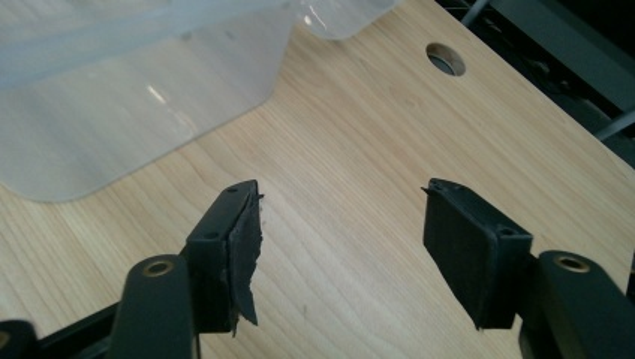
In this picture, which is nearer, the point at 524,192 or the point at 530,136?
the point at 524,192

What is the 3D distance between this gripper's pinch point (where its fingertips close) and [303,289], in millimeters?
94

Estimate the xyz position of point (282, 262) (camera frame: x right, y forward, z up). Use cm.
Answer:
(-2.0, 19.0, -4.8)

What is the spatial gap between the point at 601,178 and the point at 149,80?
0.415m

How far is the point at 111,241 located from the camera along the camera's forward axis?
16.8cm

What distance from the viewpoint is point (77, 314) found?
0.492ft

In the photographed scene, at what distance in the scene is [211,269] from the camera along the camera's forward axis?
0.069 m

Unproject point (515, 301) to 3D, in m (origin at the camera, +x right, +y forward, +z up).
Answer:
(0.045, 0.072, -0.027)

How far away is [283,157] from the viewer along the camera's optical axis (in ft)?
0.735

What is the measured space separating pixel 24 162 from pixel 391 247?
0.200m

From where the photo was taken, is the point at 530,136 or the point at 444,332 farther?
the point at 530,136

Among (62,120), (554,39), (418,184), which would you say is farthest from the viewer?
(554,39)

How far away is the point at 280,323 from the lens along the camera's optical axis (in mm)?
174

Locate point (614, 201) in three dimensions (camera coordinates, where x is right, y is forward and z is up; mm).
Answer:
(297, 320, -21)

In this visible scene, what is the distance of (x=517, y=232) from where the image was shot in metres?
0.069

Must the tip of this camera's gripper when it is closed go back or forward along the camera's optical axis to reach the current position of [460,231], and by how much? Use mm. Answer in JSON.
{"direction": "back", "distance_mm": 31}

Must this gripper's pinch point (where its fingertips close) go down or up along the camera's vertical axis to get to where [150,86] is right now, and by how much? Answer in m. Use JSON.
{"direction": "up", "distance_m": 0.053}

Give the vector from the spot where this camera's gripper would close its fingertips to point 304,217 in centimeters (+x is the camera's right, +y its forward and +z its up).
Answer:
(-1.6, 9.6, -1.6)

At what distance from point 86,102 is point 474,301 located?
160 mm

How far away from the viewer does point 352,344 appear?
0.593ft

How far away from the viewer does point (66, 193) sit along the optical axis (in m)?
0.169

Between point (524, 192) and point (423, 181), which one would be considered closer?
point (423, 181)

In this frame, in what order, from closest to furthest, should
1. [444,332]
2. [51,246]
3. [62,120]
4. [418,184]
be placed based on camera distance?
1. [62,120]
2. [51,246]
3. [444,332]
4. [418,184]

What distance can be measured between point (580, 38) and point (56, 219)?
167.5 centimetres

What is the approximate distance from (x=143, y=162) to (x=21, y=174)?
2.19 inches

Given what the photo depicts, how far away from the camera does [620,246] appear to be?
291 mm

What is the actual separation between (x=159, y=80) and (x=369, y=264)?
0.515 feet
